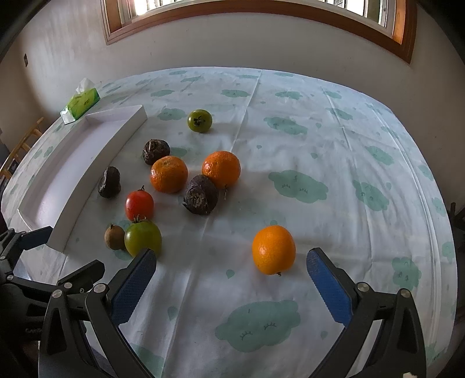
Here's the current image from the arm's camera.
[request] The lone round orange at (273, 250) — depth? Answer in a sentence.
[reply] Relative to the camera, the lone round orange at (273, 250) sits at a depth of 4.9 in.
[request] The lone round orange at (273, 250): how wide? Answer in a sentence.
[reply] The breadth of the lone round orange at (273, 250) is about 1.4 in.
